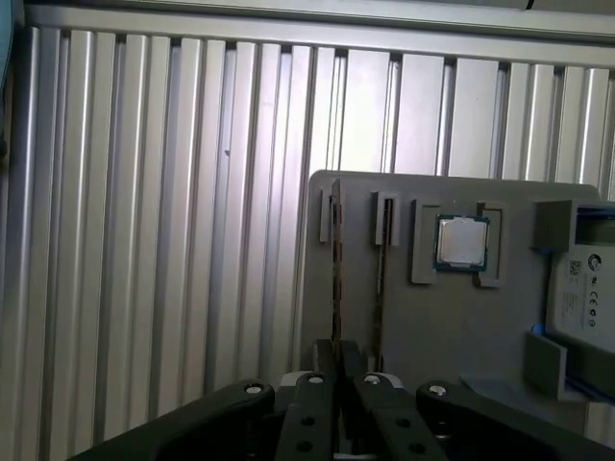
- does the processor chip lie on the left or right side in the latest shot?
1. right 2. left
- 1
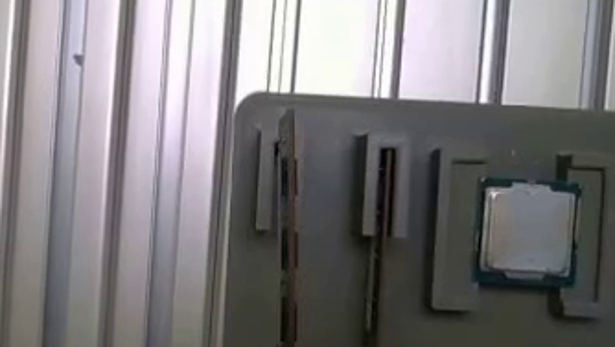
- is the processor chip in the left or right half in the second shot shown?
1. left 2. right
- 2
